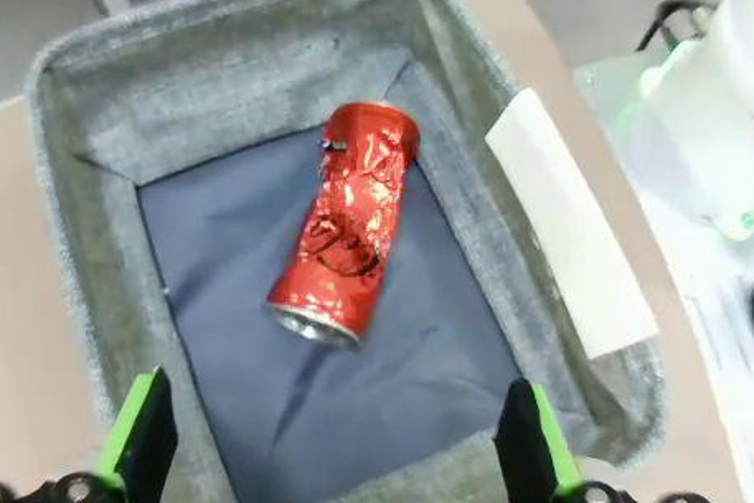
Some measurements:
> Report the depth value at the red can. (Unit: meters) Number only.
0.280
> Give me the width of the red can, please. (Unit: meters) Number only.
0.043
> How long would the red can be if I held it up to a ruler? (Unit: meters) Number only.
0.132
